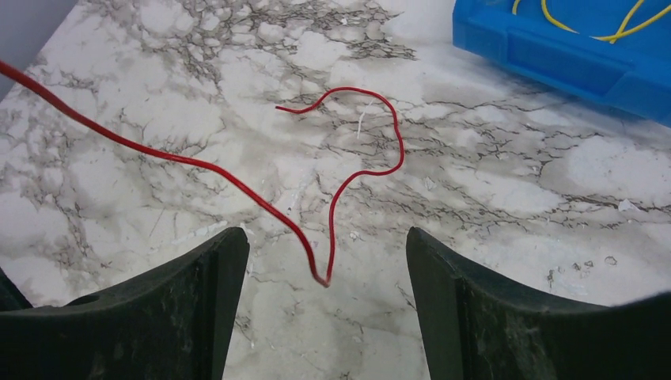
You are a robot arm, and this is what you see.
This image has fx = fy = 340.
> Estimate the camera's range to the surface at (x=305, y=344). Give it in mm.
249 mm
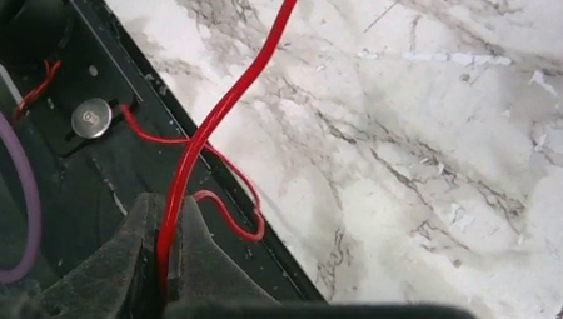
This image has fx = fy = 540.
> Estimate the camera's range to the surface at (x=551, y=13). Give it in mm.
350 mm
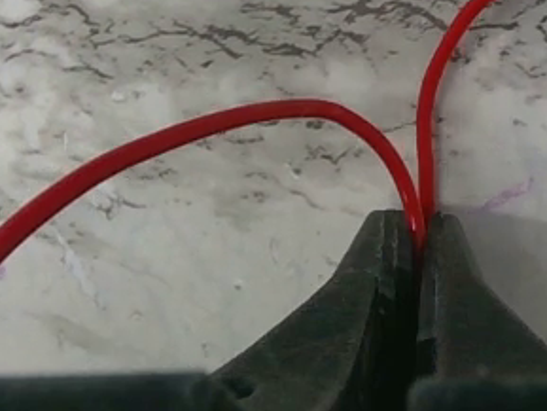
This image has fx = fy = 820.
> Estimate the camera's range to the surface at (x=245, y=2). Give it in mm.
154 mm
